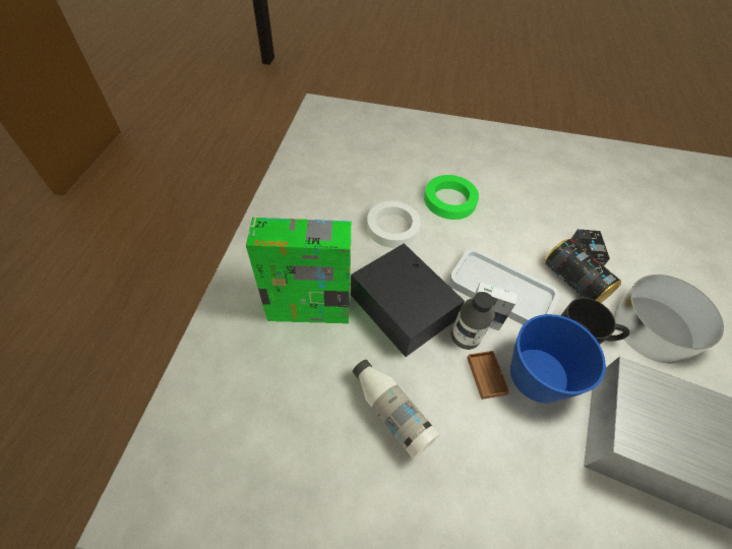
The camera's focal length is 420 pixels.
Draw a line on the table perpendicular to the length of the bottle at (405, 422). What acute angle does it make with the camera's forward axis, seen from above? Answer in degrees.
Roughly 52°.
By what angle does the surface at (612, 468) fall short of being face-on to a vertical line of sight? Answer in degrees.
Roughly 90°.
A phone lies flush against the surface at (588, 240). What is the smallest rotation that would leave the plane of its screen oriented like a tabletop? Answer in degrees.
Roughly 1°.
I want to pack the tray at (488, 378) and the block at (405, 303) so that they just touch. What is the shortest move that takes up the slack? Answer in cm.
Roughly 6.2cm.
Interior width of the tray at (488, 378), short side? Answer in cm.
Roughly 4.0cm.
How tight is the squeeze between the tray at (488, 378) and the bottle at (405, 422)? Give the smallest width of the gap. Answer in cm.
Roughly 10.1cm.
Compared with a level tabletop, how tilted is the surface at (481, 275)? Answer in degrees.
Roughly 0°.
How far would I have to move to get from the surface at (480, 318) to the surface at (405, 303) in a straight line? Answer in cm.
Roughly 12.2cm.
